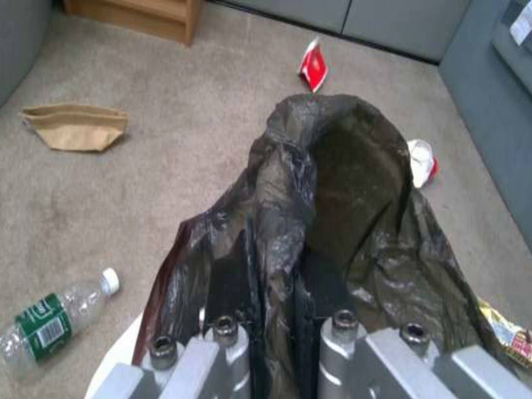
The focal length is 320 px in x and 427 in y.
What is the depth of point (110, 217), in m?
0.651
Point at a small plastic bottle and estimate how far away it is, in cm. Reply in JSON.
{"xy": [46, 326], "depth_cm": 46.1}
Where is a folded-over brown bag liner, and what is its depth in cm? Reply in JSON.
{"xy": [70, 127], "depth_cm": 72.7}
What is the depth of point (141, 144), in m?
0.775
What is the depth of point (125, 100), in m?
0.850
